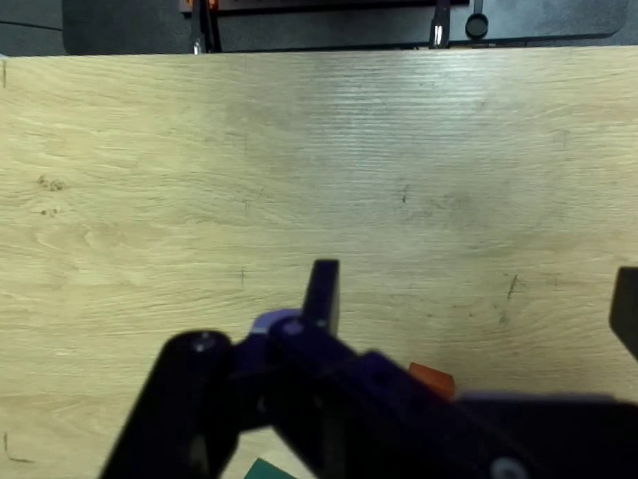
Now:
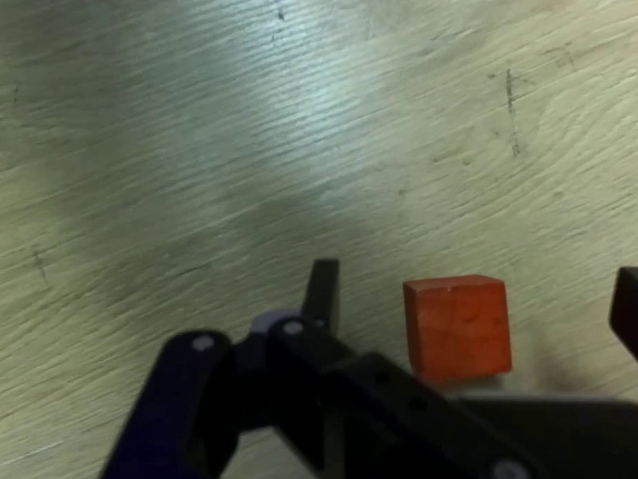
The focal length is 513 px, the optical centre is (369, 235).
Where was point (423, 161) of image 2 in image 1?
[449, 308]
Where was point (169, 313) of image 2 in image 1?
hidden
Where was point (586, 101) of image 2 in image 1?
[556, 312]
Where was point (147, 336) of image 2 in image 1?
hidden
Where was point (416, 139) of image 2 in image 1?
[451, 294]
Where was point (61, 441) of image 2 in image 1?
hidden
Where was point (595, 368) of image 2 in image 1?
hidden
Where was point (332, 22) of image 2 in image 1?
[431, 216]
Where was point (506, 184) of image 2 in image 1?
[490, 339]
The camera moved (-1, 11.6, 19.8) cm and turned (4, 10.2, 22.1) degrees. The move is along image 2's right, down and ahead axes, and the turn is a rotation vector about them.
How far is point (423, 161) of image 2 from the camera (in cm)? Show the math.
In image 1: (449, 308)
Lens distortion: small
Without the rotation = (449, 308) rotated by (-4, -10.2, -22.1) degrees = (388, 325)
Parallax in y = 325 - 161 = 164 px
Pixels from centre = 325 - 235 = 90 px
Depth = (focal length * move down - pixels from centre * move ahead) / parallax = (513 * 11.6 - 90 * 19.8) / 164 = (5950.8 - 1782) / 164 = 4168.8 / 164 = 25.4 cm
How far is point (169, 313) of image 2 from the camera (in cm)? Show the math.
In image 1: hidden, so can't triangulate
Estimated depth ≈ 24.7 cm
